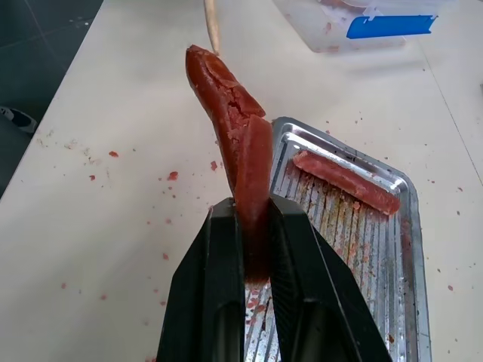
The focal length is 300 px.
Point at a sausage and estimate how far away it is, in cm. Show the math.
Pixel: (324, 169)
Edge pixels: (297, 154), (398, 208)
Size in pixels = sqrt((398 - 297)^2 + (208 - 154)^2) = 115 px
Actual size ≈ 9.3 cm
Distance from the camera = focal length * actual size / size in pixels = 300 * 9.3 / 115 = 24.3 cm
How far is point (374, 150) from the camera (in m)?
0.274
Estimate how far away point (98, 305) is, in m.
0.150
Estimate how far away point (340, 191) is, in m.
0.235
